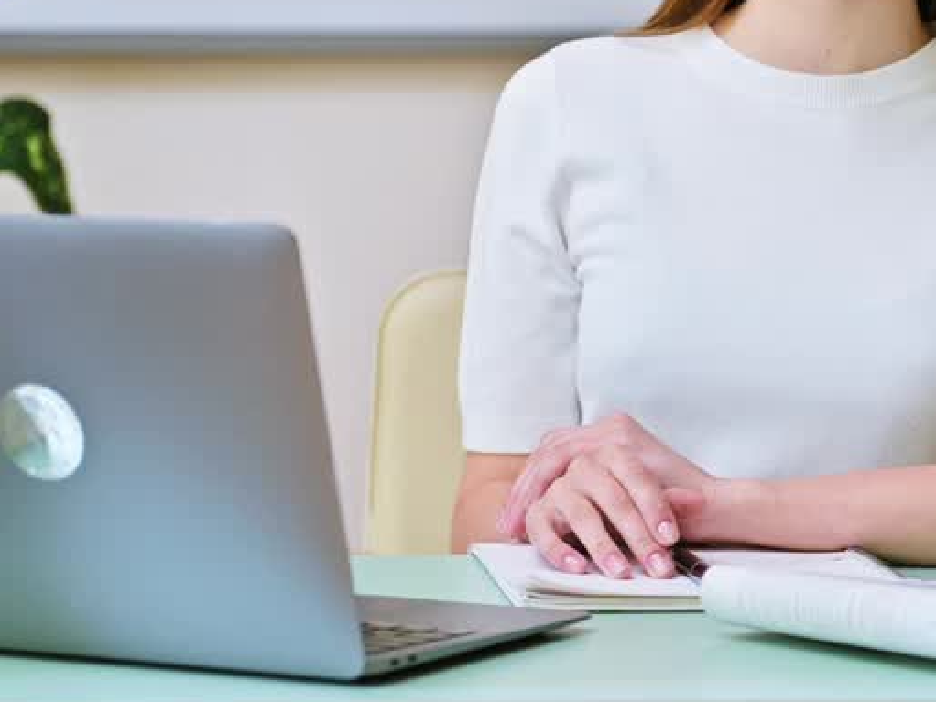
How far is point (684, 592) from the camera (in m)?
1.330
